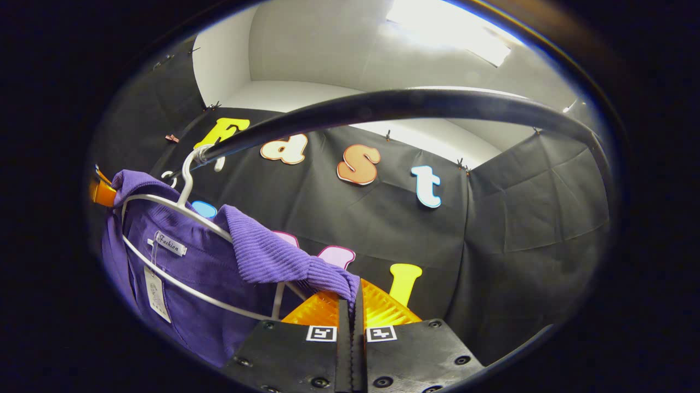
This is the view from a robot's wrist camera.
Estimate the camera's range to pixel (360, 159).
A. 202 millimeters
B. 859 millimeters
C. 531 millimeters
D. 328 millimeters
B. 859 millimeters
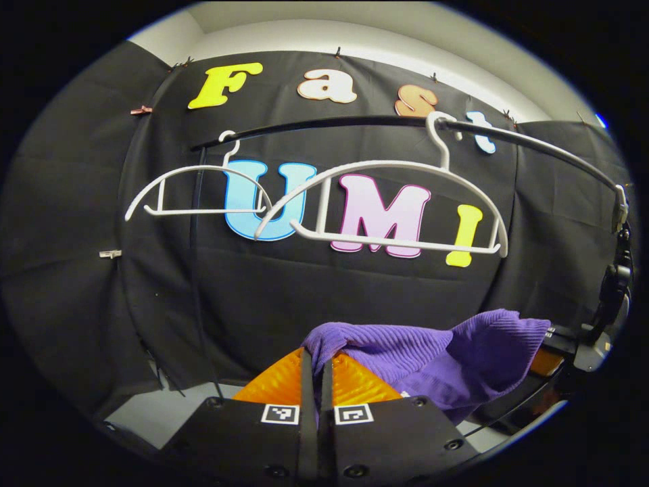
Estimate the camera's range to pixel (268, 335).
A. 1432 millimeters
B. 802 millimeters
B. 802 millimeters
